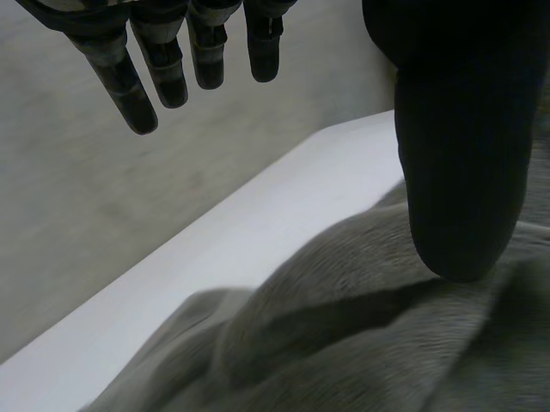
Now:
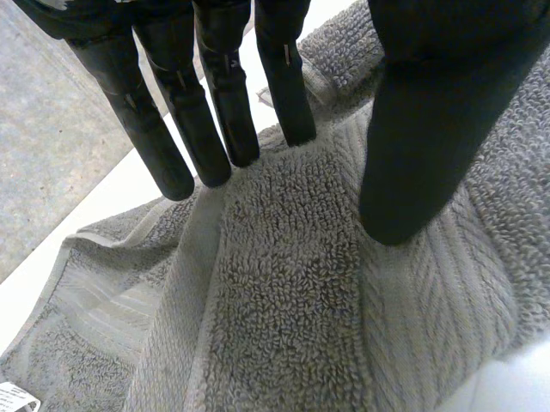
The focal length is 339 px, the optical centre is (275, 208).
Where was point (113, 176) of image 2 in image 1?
[94, 302]
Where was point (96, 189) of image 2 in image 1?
[75, 312]
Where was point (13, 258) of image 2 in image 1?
out of view
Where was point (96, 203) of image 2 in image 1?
[70, 331]
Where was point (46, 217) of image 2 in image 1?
[20, 335]
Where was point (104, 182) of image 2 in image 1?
[84, 307]
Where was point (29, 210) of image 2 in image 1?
[6, 327]
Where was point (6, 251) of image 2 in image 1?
out of view
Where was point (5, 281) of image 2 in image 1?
out of view
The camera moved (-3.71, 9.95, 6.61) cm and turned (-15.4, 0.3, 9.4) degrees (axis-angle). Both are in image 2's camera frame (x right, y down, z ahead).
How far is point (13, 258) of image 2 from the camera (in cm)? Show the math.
Match in image 1: out of view, so can't triangulate
Depth by eye ≈ 45.5 cm
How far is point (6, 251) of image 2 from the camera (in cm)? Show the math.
Match in image 1: out of view, so can't triangulate
Depth by eye ≈ 45.0 cm
